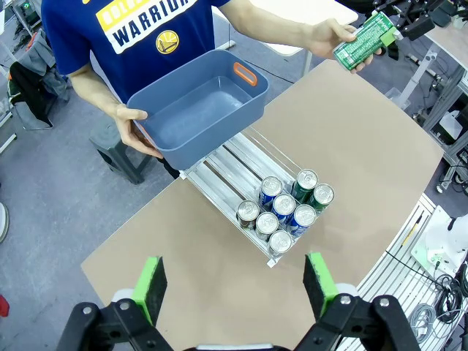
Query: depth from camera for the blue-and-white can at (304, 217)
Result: The depth is 579 millimeters.
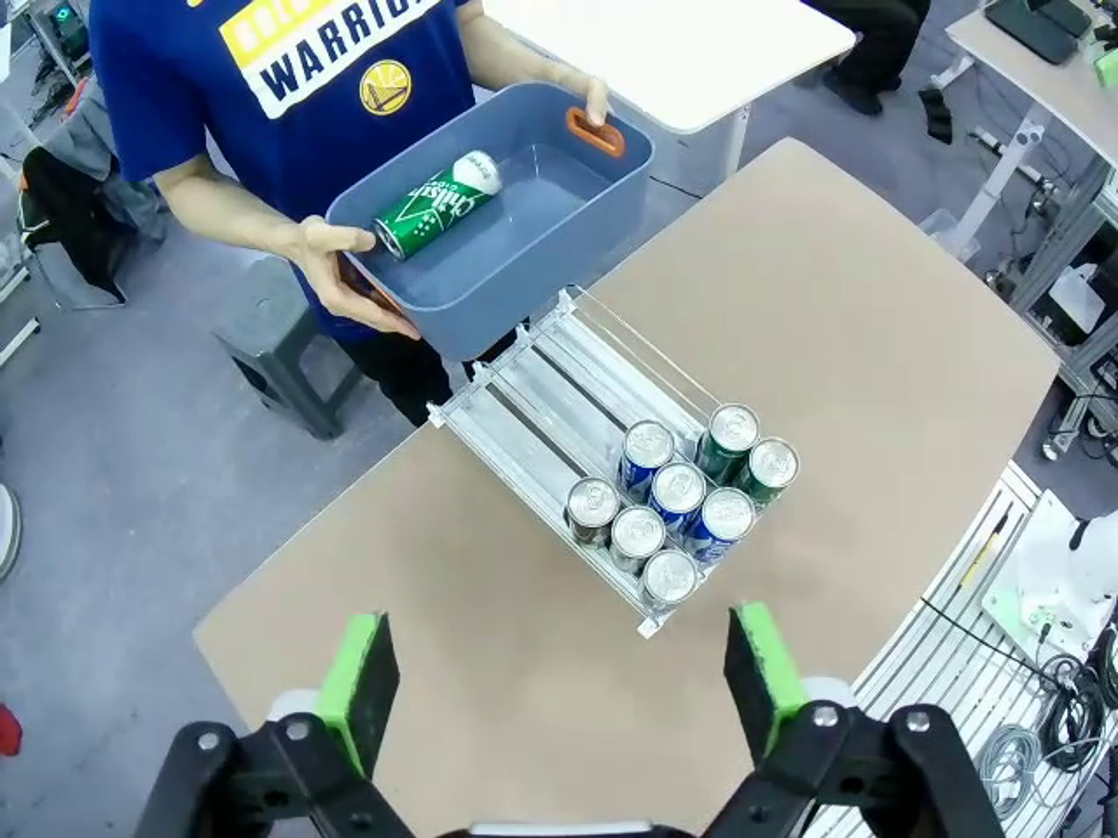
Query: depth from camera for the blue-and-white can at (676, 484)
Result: The depth is 592 millimeters.
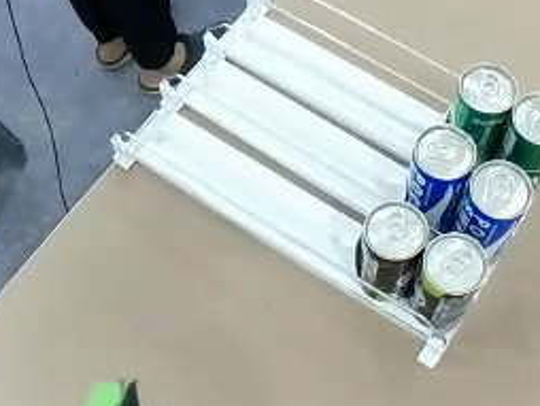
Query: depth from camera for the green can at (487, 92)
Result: The depth is 647 millimeters.
